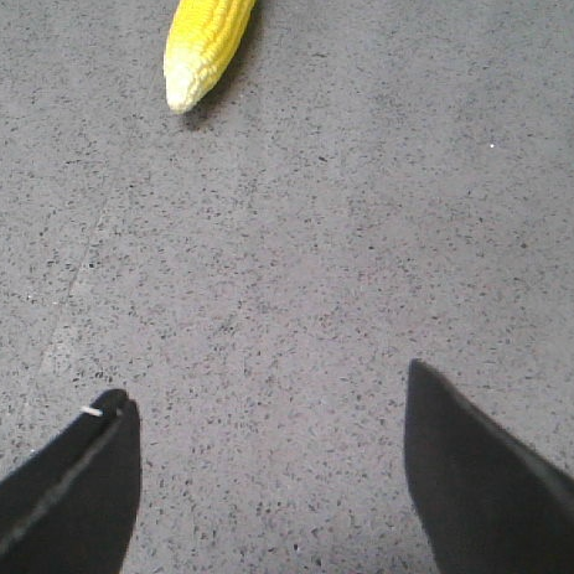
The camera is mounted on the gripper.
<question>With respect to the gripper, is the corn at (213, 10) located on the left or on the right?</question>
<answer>Left.</answer>
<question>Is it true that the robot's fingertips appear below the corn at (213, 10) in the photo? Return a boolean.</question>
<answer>True.</answer>
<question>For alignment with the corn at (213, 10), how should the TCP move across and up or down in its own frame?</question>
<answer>Left 3.8 cm / up 8.4 cm.</answer>
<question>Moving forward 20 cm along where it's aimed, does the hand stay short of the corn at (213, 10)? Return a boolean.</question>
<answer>True</answer>
